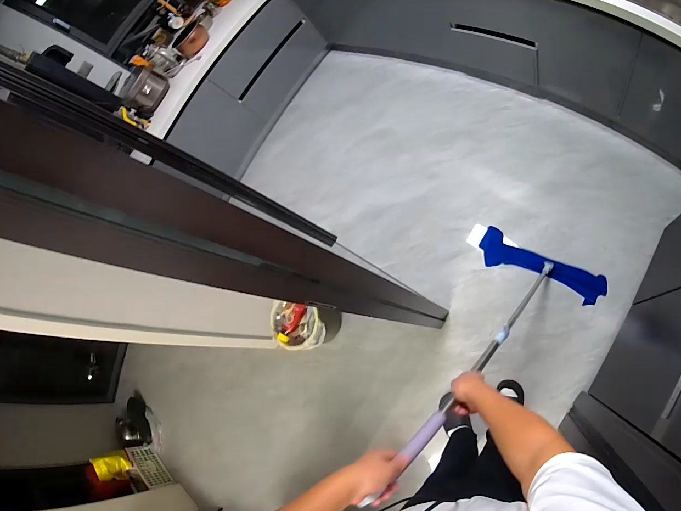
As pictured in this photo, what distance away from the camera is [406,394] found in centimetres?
189.6

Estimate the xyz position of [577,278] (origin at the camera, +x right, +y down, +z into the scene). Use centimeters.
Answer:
(96.0, 7.4, 112.5)

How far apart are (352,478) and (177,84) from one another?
2.061 metres

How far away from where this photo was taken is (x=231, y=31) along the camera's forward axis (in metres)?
1.563

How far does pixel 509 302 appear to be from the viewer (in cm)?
125.7

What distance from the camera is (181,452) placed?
1.852 m

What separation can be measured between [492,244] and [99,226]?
1386 mm

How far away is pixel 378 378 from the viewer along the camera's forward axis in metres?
1.689

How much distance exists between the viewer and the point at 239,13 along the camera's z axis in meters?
1.552

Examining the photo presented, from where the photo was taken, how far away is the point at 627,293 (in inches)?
38.13

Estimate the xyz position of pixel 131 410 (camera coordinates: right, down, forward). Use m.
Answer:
(-1.746, 1.182, 2.137)

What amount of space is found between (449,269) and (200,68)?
1.708 meters

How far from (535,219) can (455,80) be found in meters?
0.886

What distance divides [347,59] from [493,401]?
2146 millimetres

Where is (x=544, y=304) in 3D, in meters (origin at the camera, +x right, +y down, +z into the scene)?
(0.826, 0.187, 1.178)

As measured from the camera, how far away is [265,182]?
6.485ft

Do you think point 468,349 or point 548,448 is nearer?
point 548,448

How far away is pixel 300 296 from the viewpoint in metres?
0.525

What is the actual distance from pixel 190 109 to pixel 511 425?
2.009 metres
